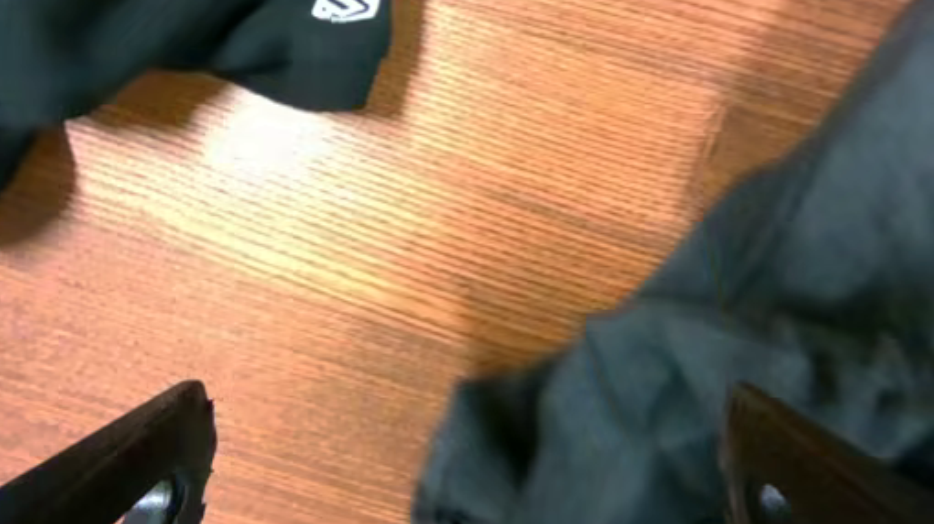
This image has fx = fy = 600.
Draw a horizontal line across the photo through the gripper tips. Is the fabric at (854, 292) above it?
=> Yes.
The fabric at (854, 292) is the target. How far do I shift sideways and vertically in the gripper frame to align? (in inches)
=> Shift 4.6 in to the right and 1.2 in down.
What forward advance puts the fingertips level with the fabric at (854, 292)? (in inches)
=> 3.0 in from the fingertips.
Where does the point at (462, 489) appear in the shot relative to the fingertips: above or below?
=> The point at (462, 489) appears below the fingertips in the shot.
